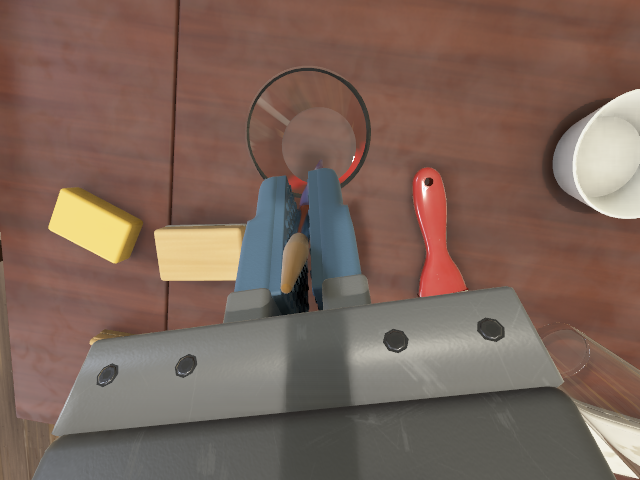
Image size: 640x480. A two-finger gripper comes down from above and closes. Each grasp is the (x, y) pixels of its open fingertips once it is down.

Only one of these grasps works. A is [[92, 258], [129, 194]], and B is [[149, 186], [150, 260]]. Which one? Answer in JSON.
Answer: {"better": "A", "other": "slips"}

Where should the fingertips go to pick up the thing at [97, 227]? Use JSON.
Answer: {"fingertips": [[91, 252], [112, 194]]}

